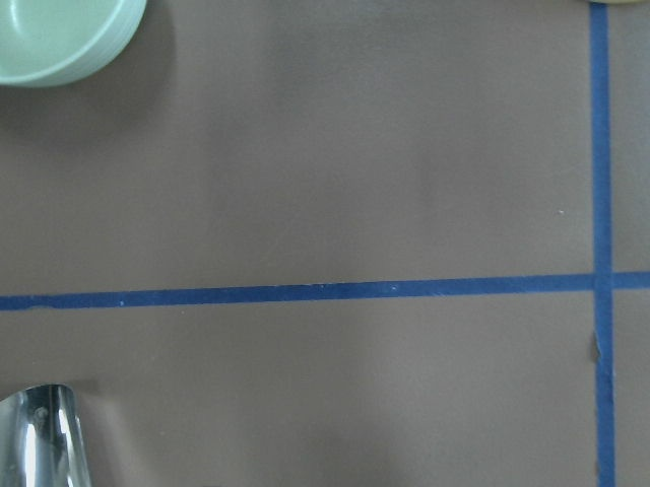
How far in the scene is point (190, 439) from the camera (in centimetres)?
30.6

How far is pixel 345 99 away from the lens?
0.286 metres

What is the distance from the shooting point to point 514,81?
10.83 inches

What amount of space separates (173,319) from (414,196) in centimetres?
17.2

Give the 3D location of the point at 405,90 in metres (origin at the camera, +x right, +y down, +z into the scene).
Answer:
(0.048, -0.091, 0.282)

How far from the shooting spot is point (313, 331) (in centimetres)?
29.5

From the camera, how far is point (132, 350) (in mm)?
307

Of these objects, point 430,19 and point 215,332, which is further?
point 215,332

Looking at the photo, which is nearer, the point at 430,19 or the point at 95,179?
the point at 430,19

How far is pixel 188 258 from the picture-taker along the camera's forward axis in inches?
11.82

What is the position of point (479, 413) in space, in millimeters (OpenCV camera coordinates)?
(94, 105, 287)

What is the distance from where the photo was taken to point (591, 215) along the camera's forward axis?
275 mm

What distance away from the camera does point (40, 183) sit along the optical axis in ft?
1.009

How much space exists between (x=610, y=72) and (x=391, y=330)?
19.7cm

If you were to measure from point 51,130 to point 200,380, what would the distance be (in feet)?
0.623

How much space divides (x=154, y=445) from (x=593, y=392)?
0.277 meters

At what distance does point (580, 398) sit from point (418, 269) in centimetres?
12.3

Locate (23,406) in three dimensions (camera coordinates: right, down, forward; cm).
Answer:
(-19.4, 10.5, 29.9)

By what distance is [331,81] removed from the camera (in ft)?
0.937

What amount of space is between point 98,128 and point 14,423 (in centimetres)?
19.7
